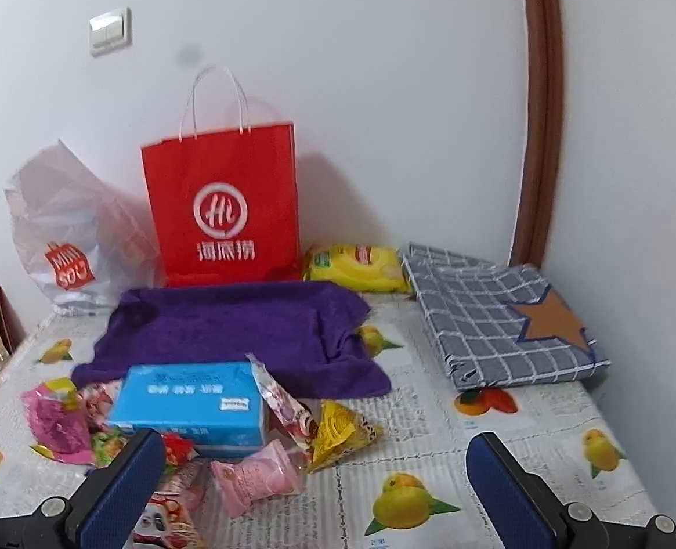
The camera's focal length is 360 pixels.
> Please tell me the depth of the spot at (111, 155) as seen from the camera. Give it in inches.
roughly 21.9 inches
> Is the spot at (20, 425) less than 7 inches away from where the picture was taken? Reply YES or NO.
NO
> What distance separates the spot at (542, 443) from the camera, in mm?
roughly 314 millimeters
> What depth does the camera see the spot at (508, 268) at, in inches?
roughly 24.6 inches
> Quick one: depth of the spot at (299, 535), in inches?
roughly 9.2 inches
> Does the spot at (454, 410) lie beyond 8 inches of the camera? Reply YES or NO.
YES
